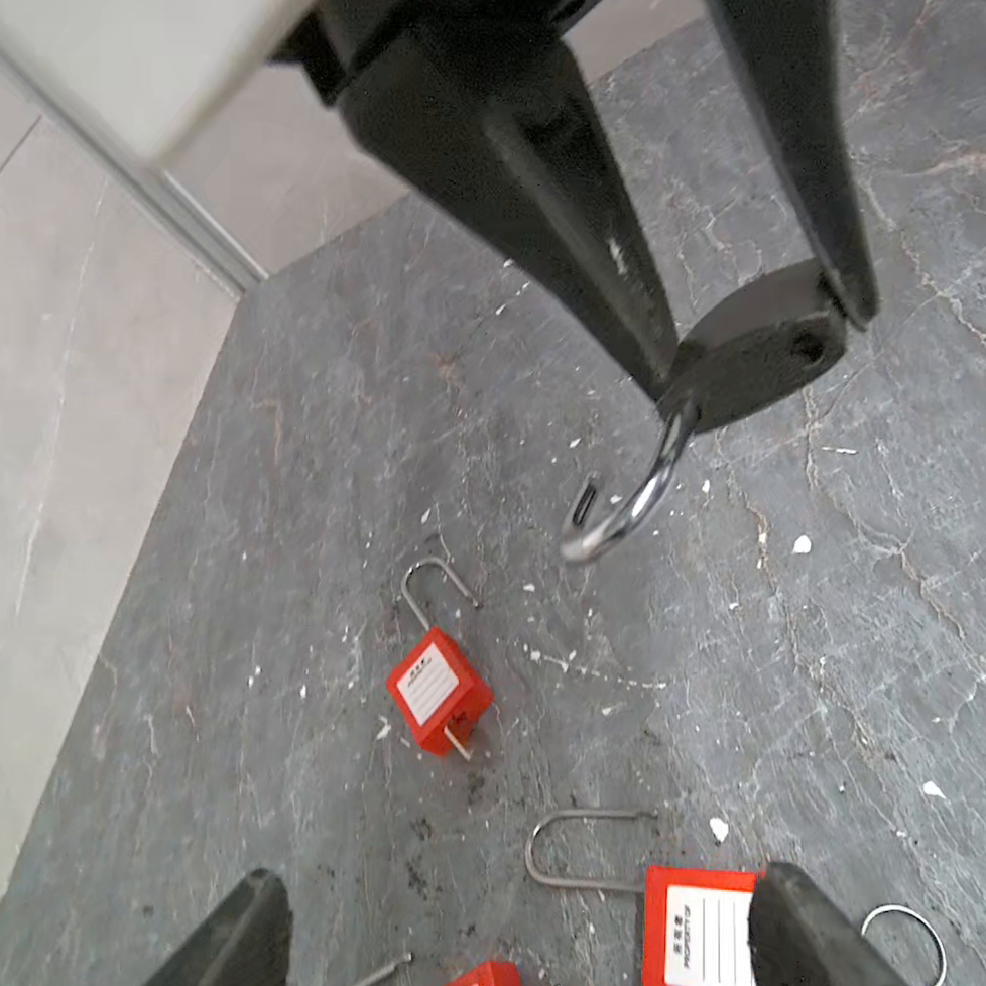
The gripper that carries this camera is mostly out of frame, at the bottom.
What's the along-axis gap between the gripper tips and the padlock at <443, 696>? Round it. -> 20 cm
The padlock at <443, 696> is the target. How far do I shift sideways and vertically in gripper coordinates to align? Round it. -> left by 3 cm; down by 12 cm
